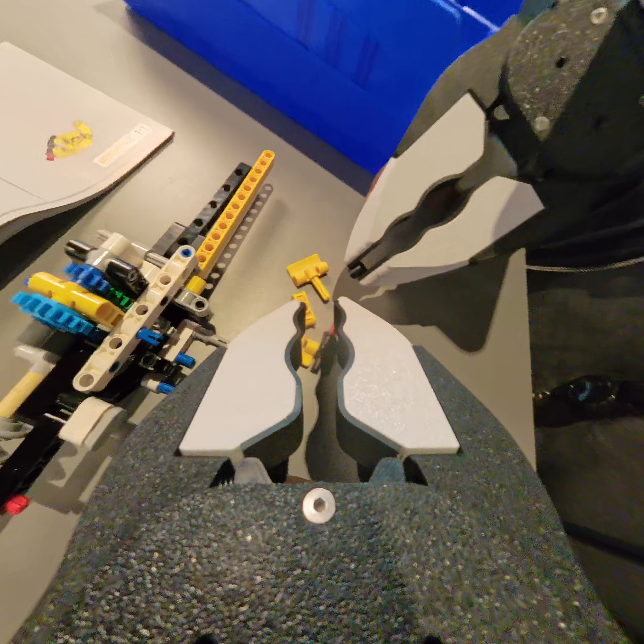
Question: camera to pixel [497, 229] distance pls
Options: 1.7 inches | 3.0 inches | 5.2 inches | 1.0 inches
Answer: 5.2 inches

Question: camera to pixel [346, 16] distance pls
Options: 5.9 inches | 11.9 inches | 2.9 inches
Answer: 5.9 inches

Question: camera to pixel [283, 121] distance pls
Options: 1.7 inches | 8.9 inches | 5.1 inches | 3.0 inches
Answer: 8.9 inches

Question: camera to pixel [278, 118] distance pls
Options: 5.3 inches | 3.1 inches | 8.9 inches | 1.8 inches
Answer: 8.9 inches

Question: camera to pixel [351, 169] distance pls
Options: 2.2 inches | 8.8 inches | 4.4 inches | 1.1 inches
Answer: 8.8 inches

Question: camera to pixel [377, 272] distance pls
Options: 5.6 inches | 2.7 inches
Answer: 5.6 inches

